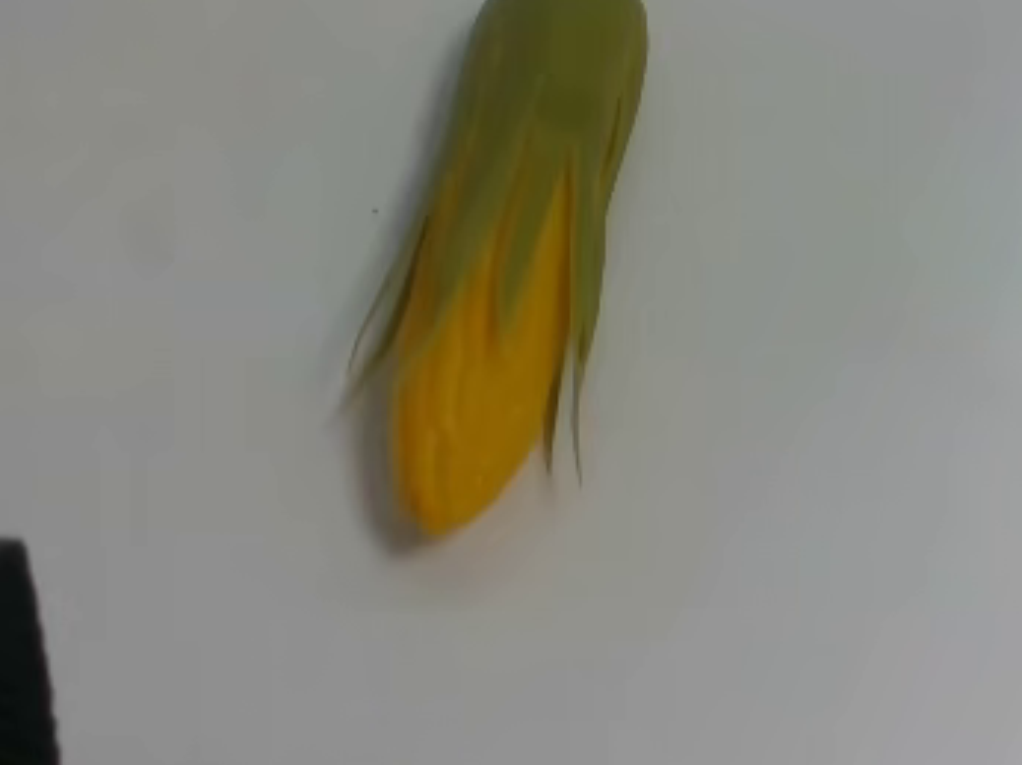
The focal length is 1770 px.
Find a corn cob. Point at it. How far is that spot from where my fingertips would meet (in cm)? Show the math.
Where the fingertips would meet: pixel (803, 683), depth ≈ 12.0 cm
Corn cob: pixel (512, 249), depth ≈ 41.5 cm
Ahead = object depth - fingertip depth = 41.5 - 12.0 = 29.5 cm
Right of the fingertips ≈ -5.6 cm
Down from the fingertips ≈ -2.5 cm
Distance = √(ahead² + right² + down²) = √(29.5² + (-5.6)² + (-2.5)²) = 30.1 cm
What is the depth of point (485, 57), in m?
0.474
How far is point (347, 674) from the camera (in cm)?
39.4
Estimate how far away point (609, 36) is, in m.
0.473
